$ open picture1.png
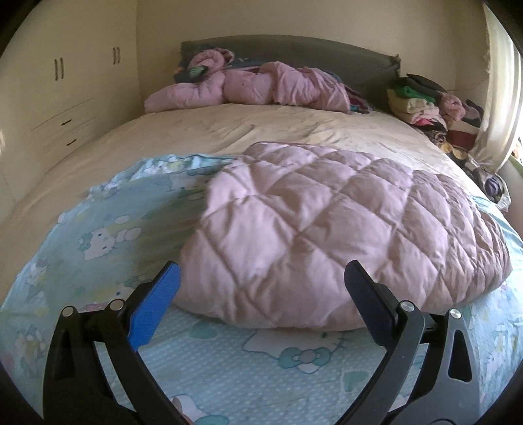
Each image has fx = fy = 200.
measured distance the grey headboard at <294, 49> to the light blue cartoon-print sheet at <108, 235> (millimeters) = 1920
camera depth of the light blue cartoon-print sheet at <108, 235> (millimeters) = 271
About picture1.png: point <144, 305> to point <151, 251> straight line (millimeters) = 217
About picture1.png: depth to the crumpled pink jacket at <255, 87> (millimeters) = 1064
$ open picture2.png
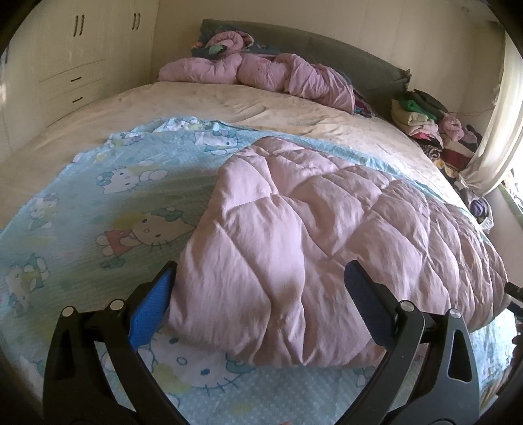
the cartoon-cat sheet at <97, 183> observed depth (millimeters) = 270
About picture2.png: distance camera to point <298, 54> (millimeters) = 1418
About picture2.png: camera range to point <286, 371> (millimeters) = 137
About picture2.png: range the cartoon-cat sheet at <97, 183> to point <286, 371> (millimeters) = 391
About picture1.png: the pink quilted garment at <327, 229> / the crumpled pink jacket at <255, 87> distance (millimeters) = 1165
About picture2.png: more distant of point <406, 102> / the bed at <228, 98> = point <406, 102>
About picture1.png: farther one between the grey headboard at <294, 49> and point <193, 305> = grey headboard at <294, 49>
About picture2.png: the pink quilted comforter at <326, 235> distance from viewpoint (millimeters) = 152
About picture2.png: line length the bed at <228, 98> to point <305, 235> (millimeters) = 898
